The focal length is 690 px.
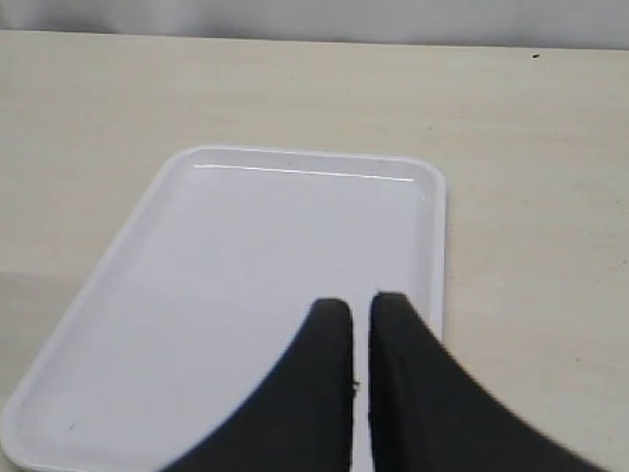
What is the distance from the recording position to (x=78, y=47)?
71.1cm

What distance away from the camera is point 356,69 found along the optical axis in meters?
0.648

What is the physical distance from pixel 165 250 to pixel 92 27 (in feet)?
1.326

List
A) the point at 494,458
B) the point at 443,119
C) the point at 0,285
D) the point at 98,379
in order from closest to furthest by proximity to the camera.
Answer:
the point at 494,458
the point at 98,379
the point at 0,285
the point at 443,119

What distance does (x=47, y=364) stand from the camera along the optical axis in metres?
0.370

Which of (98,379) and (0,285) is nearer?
(98,379)

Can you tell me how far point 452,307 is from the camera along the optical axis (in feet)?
1.313

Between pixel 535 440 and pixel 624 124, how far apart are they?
54.0 centimetres

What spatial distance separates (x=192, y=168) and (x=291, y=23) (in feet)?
0.861

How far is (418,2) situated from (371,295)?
375 millimetres

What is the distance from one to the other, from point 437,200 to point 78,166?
271mm

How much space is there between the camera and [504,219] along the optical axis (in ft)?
1.517

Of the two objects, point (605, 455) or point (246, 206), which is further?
point (246, 206)

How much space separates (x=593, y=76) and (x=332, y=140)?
0.257m

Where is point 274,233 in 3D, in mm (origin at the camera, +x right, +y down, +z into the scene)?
(-26, -2, 458)

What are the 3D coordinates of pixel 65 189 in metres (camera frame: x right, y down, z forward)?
(-0.179, -0.034, 0.507)

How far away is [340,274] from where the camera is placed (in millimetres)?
425

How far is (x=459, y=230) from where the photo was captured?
45.5cm

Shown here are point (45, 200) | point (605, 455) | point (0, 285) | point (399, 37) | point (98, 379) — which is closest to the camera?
point (605, 455)

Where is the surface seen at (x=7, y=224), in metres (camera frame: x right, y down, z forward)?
(-0.206, -0.008, 0.477)

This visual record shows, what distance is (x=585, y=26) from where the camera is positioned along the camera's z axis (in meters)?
0.652

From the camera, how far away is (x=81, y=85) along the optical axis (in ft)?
2.100

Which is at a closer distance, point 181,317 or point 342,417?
point 342,417
